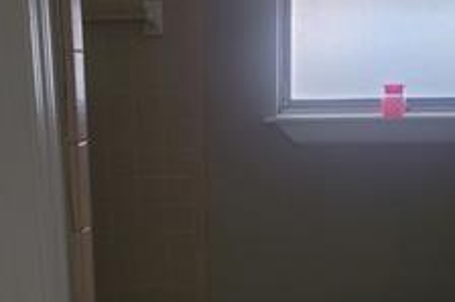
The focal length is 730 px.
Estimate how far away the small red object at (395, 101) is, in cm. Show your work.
Endpoints: (393, 83), (393, 119)
True size: about 12.9 cm
Apparent size = 119 - 83 = 36 px
Distance from the camera = focal length * true size / apparent size = 730 * 12.9 / 36 = 261.6 cm
